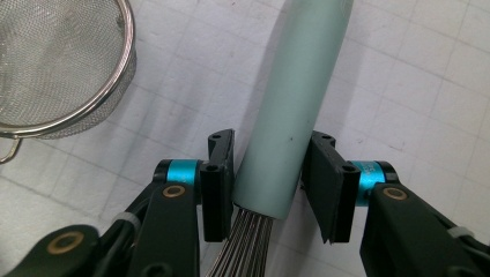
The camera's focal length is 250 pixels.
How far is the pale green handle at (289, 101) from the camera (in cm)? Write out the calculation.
Real size ≈ 1.9 cm
Edges: (265, 94), (318, 110)
Size in the image = sqrt((318 - 265)^2 + (110 - 94)^2) = 55 px
Distance from the camera = focal length * real size / size in the image = 250 * 1.9 / 55 = 8.6 cm
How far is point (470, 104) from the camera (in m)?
0.12
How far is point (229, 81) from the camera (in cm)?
11.4
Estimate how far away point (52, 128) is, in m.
0.08
